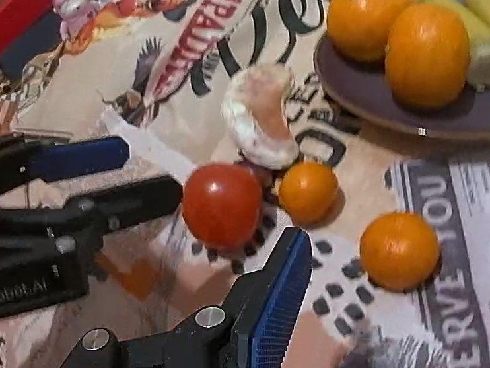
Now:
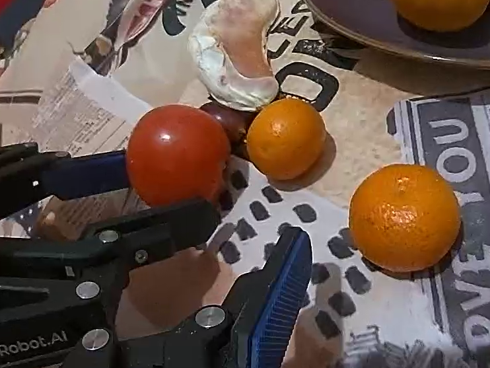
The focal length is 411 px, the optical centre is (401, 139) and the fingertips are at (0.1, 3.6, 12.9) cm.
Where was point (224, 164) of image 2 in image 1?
[258, 211]
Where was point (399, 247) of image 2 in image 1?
[395, 269]
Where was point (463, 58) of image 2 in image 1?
[443, 131]
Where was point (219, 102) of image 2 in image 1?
[251, 161]
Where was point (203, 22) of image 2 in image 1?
[232, 91]
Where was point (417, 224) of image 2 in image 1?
[409, 252]
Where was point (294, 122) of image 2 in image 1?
[316, 179]
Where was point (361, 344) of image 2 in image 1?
[368, 339]
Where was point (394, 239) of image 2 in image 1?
[392, 263]
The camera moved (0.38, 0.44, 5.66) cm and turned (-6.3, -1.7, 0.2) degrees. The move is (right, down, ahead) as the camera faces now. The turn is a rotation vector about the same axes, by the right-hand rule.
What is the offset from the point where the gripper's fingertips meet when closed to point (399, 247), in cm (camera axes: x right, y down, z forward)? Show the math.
Same point in image 1: (395, 269)
Lens distortion: too large to triangulate
Depth by eye ≈ 12.5 cm
Right of the camera = (x − centre x) × depth / focal length = (399 − 401) × 12.5 / 411 = -0.1 cm
Down from the camera = (y − centre y) × depth / focal length = (247 − 139) × 12.5 / 411 = 3.3 cm
From the fingertips = (right, down, depth) − fingertips = (-0.1, 3.3, 12.5) − (0.1, 3.6, 12.9) = (-0.2, -0.3, -0.4) cm
Would closing now pinch that exact spot? yes
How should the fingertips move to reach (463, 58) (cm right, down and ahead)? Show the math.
Same point in image 1: (443, 131)
Lens distortion: too large to triangulate
Depth by eye ≈ 17.4 cm
Right of the camera = (x − centre x) × depth / focal length = (463 − 401) × 17.4 / 411 = 2.6 cm
Down from the camera = (y − centre y) × depth / focal length = (58 − 139) × 17.4 / 411 = -3.4 cm
From the fingertips = (right, down, depth) − fingertips = (2.6, -3.4, 17.4) − (0.1, 3.6, 12.9) = (2.5, -7.0, 4.5) cm
Would closing now pinch that exact spot? no
